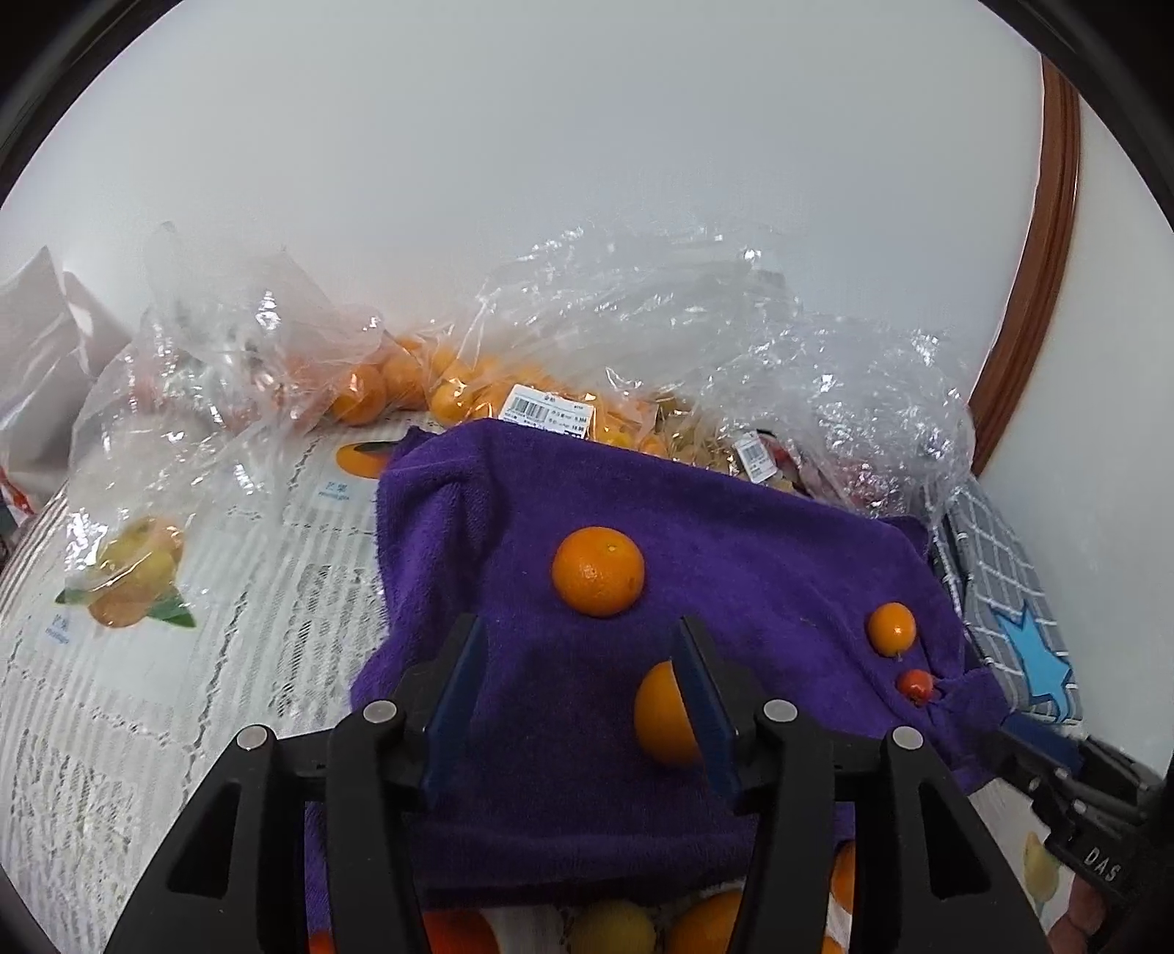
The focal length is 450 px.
With the purple towel at (556, 809) as the destination, does the orange at (596, 571) travel closer to the camera or farther from the camera?
a. farther
b. closer
b. closer
Is the width of the orange at (596, 571) small enough for fingers that open to 6.7 cm?
a. Yes
b. No
a. Yes
which way does the purple towel at (556, 809) move in the image to get to the orange at (596, 571), up or down?
a. up
b. down
a. up
